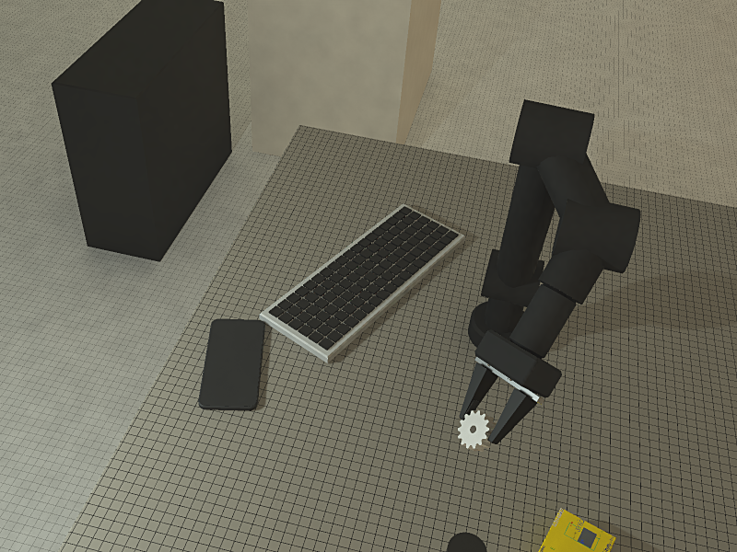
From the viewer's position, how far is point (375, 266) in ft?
4.117

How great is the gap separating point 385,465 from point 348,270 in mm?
346

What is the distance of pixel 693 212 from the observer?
4.730 feet

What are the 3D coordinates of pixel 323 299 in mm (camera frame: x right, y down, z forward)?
(-66, 35, 1188)

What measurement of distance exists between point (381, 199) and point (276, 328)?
1.196 feet

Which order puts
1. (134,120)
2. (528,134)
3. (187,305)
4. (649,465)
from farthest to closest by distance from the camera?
(187,305) > (134,120) > (649,465) > (528,134)

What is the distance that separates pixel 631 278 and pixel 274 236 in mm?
585

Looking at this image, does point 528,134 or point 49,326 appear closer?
point 528,134

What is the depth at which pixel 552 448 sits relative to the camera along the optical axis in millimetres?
1040

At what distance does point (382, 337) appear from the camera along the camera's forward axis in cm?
116.4

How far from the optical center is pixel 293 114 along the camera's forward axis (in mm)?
2816

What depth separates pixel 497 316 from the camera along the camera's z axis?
3.684 ft

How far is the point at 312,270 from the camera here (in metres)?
1.258

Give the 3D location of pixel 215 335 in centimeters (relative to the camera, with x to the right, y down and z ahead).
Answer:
(-21.7, 8.4, 113.3)

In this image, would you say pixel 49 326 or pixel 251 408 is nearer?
pixel 251 408

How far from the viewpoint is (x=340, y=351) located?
3.721ft

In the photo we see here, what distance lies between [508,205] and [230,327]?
55.9 centimetres
